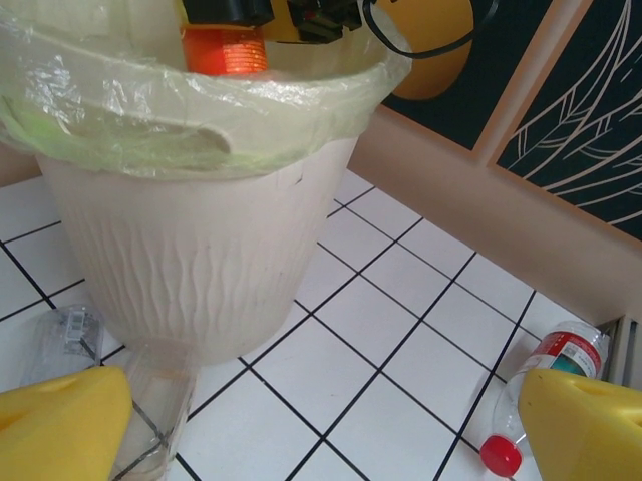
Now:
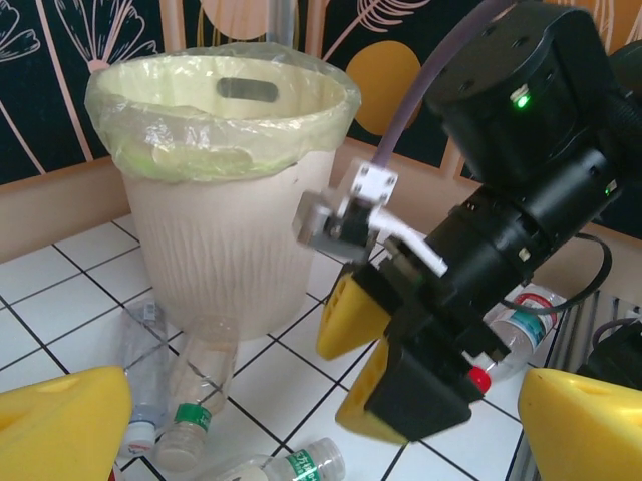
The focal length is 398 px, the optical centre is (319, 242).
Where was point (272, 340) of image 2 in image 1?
[243, 366]
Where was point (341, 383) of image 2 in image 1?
[328, 438]
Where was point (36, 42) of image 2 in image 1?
out of view
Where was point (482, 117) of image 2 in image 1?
moved
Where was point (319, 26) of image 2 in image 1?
out of view
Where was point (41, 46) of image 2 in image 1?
out of view
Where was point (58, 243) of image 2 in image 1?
out of view
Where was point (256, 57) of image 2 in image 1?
out of view
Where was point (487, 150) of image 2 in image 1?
moved
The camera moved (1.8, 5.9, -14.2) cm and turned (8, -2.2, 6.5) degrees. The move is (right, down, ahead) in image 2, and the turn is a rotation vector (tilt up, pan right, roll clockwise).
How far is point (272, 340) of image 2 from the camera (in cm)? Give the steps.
Match in image 1: (243, 366)
Lens distortion: small
Corrected for the turn = (243, 366) rotated by (-8, 2.2, -6.5) degrees = (273, 437)
Disparity in y = 437 - 340 = 97 px
Pixels from centre = 437 - 242 = 195 px
Depth = (focal length * move down - pixels from centre * move ahead) / disparity = (398 * 5.9 - 195 * (-14.2)) / 97 = (2348.2 - (-2769)) / 97 = 5117.2 / 97 = 52.8 cm
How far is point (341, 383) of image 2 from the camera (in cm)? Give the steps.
Match in image 1: (328, 438)
Lens distortion: small
Corrected for the turn = (328, 438) rotated by (-8, 2.2, -6.5) degrees = (372, 510)
Disparity in y = 510 - 383 = 127 px
Pixels from centre = 510 - 242 = 268 px
Depth = (focal length * move down - pixels from centre * move ahead) / disparity = (398 * 5.9 - 268 * (-14.2)) / 127 = (2348.2 - (-3805.6)) / 127 = 6153.8 / 127 = 48.5 cm
